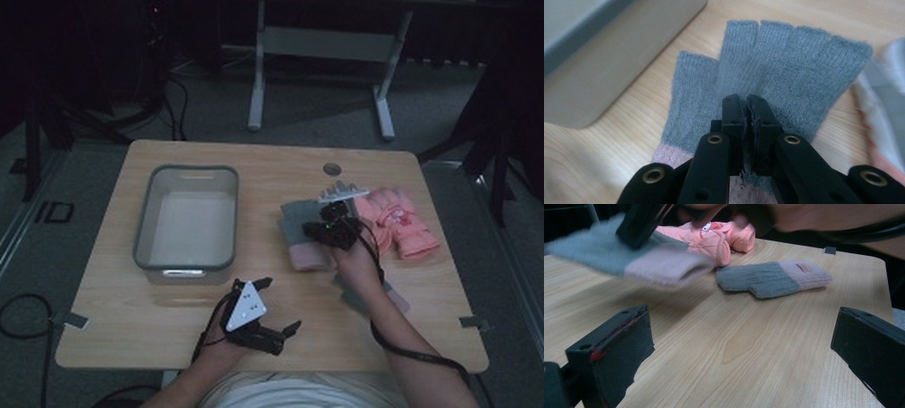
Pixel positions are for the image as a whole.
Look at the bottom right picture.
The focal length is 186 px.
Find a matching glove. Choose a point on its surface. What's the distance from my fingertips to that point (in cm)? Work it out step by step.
Where the fingertips would meet: pixel (740, 318), depth ≈ 11.4 cm
Matching glove: pixel (774, 280), depth ≈ 26.6 cm
Forward = object depth − fingertip depth = 26.6 − 11.4 = 15.2 cm
Right of the fingertips ≈ 6.2 cm
Down from the fingertips ≈ -4.5 cm
Distance = √(forward² + right² + down²) = √(15.2² + 6.2² + (-4.5)²) = 17.0 cm
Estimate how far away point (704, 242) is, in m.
0.306
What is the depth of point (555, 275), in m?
0.310
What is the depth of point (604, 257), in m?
0.178
